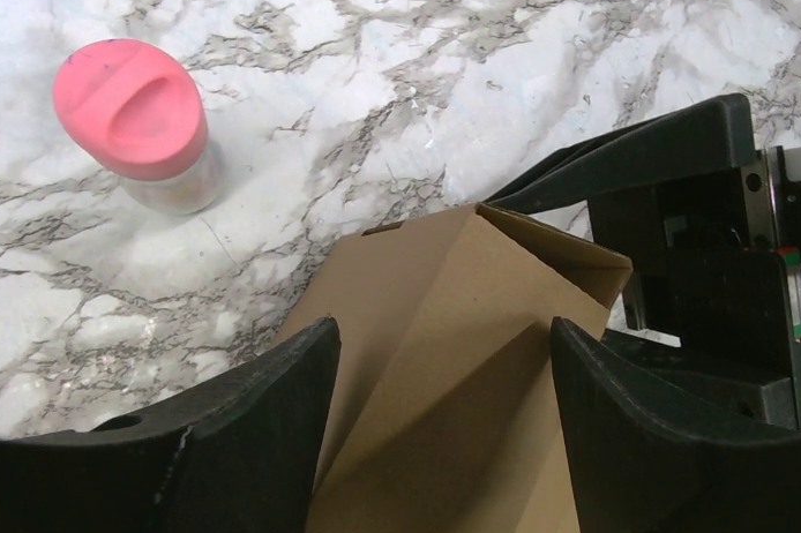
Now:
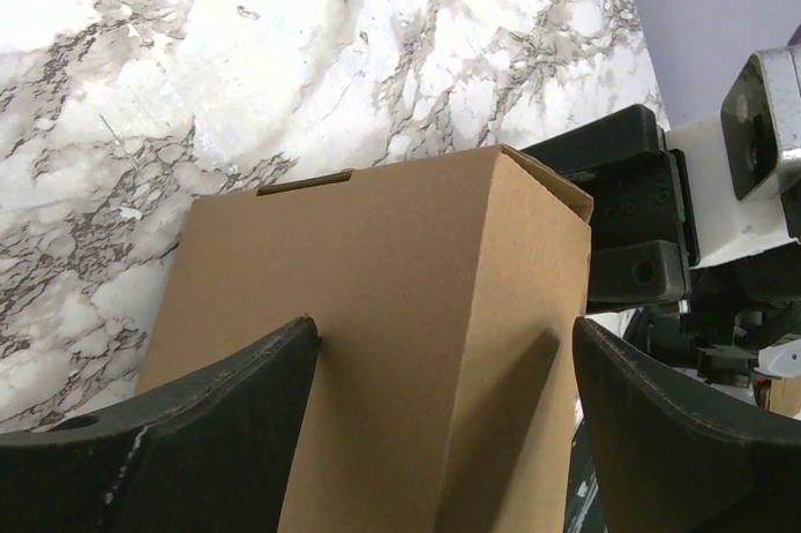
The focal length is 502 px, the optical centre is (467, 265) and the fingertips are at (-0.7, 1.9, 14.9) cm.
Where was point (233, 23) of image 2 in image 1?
[482, 94]
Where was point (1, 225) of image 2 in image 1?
[322, 233]
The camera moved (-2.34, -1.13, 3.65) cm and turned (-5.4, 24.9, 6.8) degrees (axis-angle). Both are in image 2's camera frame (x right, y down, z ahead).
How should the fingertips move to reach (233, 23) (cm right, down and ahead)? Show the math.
In image 1: (482, 94)
Lens distortion: small, but the point shifts too little to triangulate reliably
Depth by eye ≈ 26.8 cm
Right of the camera ≈ -12.7 cm
Down from the camera ≈ -13.1 cm
From the fingertips = (right, down, depth) - fingertips = (-12.7, -13.1, 26.8) - (-0.7, 1.9, 14.9) = (-12.0, -15.0, 11.9) cm
Between the fingers? no
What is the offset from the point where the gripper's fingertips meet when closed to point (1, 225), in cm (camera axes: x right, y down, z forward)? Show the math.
In image 1: (322, 233)
Lens distortion: small, but the point shifts too little to triangulate reliably
Depth by eye ≈ 19.9 cm
Right of the camera ≈ -18.7 cm
Down from the camera ≈ -1.6 cm
From the fingertips = (right, down, depth) - fingertips = (-18.7, -1.6, 19.9) - (-0.7, 1.9, 14.9) = (-18.0, -3.5, 5.0) cm
Between the fingers? no
